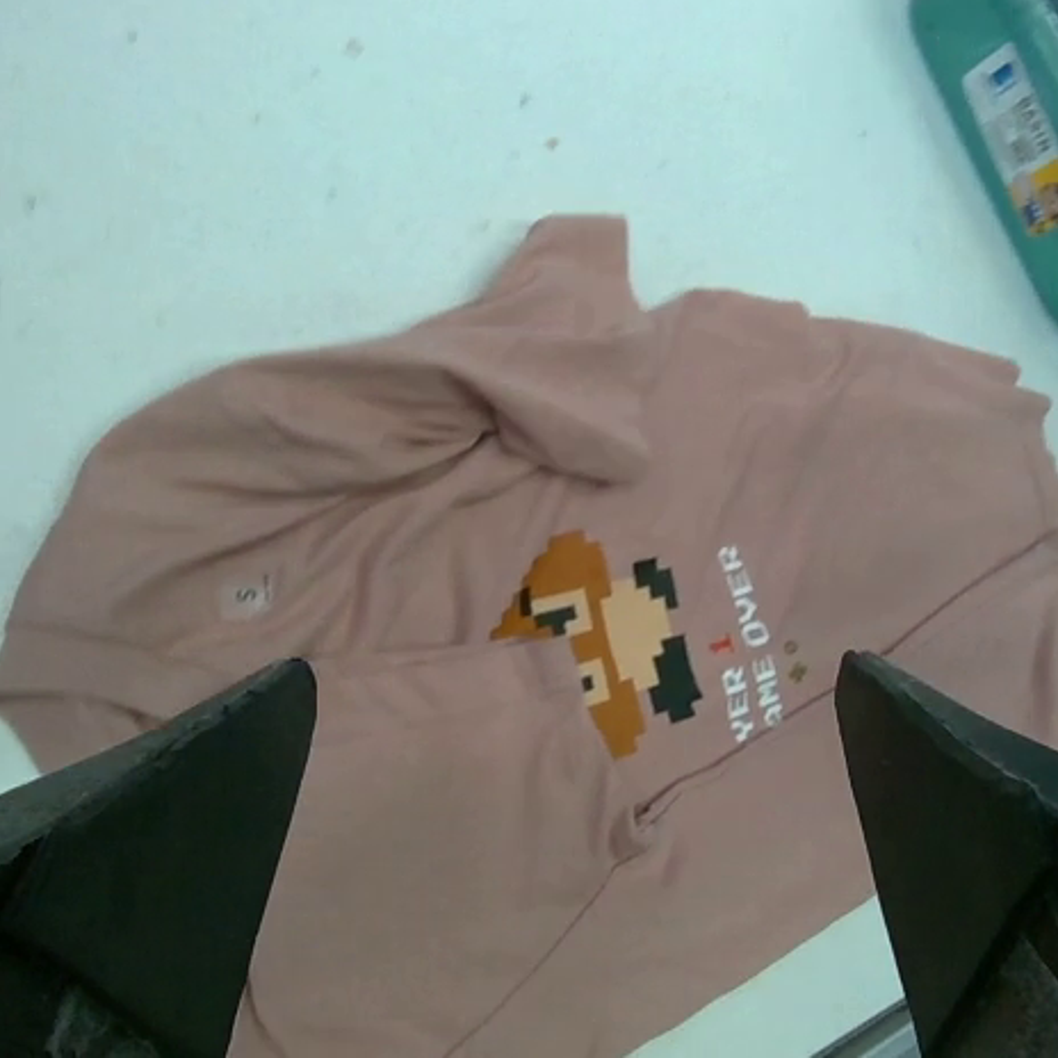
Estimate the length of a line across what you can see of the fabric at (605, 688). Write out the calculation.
Physical span ≈ 34.6 cm
Edge pixels: (377, 340), (780, 954)
Span in the image = √((780 − 377)² + (954 − 340)²) = 734 px
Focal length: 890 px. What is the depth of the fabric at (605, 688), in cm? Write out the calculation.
Distance from the camera = focal length × physical span / span in the image = 890 × 34.6 / 734 = 42.0 cm
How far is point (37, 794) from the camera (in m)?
0.089
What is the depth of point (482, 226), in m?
0.446
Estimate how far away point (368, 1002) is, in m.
0.341
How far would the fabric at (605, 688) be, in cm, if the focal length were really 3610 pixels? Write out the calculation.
Distance from the camera = focal length × physical span / span in the image = 3610 × 34.6 / 734 = 170.2 cm
